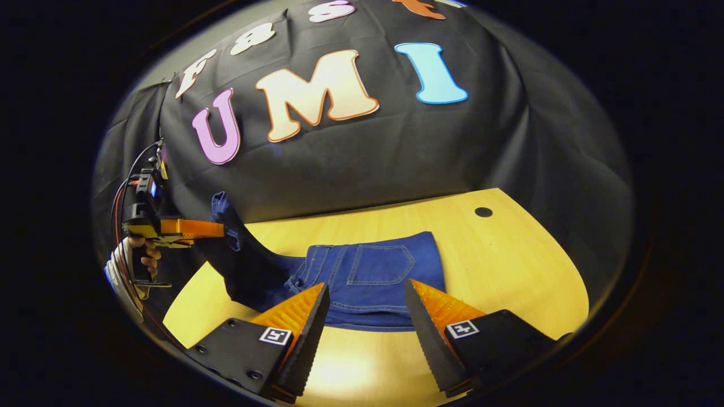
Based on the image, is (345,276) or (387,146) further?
(387,146)

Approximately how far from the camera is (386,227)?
51.9 centimetres

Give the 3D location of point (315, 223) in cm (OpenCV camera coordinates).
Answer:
(-17.2, 6.2, 64.2)

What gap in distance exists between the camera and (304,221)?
673 millimetres

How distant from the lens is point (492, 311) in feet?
0.64

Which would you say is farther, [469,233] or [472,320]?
[469,233]

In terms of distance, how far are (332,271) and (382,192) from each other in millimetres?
344

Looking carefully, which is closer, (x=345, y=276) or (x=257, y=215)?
(x=345, y=276)

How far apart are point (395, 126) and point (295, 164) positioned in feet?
1.14

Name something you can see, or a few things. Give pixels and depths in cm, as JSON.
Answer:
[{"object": "dark blue denim jeans", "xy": [367, 277], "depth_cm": 33.8}]

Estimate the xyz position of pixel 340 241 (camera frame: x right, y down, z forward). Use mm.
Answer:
(-66, 109, 514)

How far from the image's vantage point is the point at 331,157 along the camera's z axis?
0.54m

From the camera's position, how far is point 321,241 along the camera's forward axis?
532 millimetres

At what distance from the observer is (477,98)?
39.0cm

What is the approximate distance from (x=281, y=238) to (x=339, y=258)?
0.31 metres

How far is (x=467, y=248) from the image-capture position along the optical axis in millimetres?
356

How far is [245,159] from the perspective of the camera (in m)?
0.54

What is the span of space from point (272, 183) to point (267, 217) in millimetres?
212
